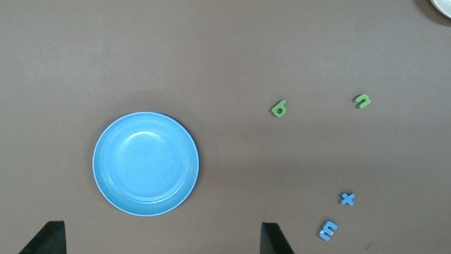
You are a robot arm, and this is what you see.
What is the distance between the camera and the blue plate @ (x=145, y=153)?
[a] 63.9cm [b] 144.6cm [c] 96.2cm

a

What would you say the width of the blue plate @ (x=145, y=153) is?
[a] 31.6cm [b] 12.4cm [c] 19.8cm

c

